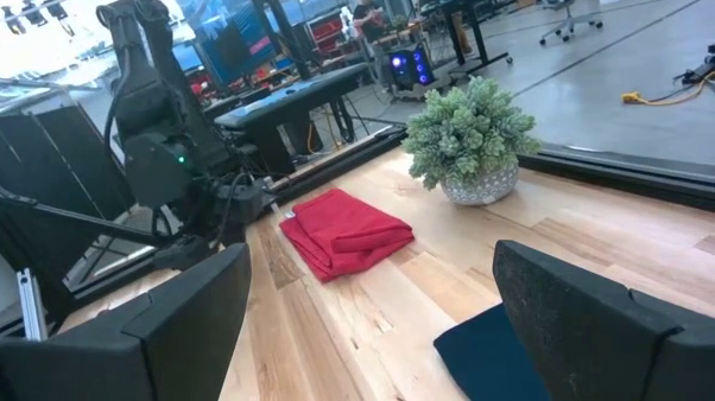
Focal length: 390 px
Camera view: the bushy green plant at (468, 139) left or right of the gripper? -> right
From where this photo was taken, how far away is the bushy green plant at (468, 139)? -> 404 millimetres
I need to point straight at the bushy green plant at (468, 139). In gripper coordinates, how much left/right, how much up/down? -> right by 128 millimetres, then down by 37 millimetres
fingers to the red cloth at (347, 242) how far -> 357 millimetres
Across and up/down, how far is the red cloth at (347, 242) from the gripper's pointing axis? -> right by 3 millimetres, then down by 167 millimetres
